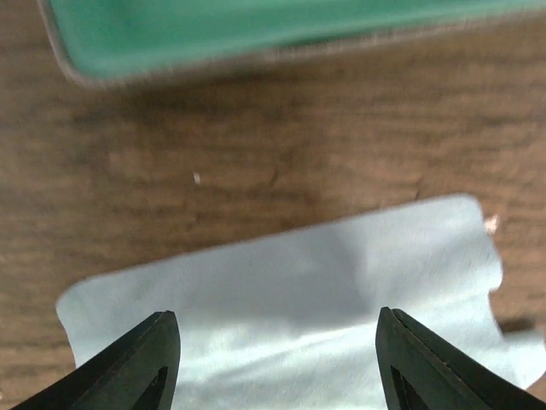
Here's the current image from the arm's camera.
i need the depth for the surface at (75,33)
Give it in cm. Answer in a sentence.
Relative to the camera, the surface at (75,33) sits at a depth of 7.2 cm.
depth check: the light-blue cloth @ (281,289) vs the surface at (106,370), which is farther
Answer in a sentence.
For the light-blue cloth @ (281,289) versus the surface at (106,370), the deeper object is the light-blue cloth @ (281,289).
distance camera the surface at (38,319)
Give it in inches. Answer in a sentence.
The surface at (38,319) lies at roughly 3.9 in from the camera.
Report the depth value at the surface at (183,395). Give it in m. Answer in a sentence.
In this image, the depth of the surface at (183,395) is roughly 0.109 m.
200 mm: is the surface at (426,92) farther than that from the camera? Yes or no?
no
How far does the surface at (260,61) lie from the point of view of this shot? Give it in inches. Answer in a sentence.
The surface at (260,61) appears at a camera distance of 3.6 in.
